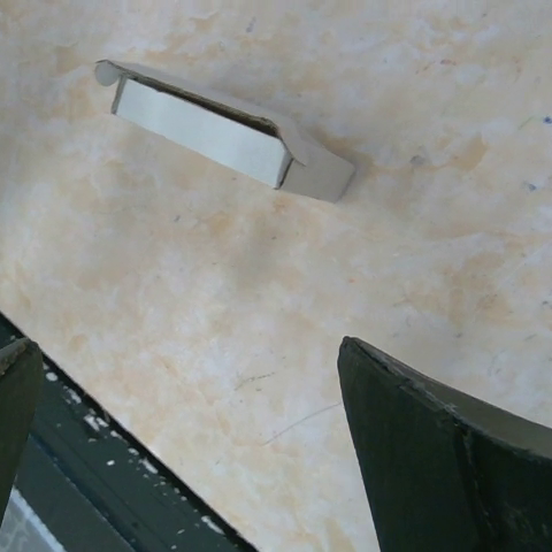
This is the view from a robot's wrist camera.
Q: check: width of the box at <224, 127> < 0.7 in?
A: no
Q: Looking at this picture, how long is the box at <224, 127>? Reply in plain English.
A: Approximately 6.5 in.
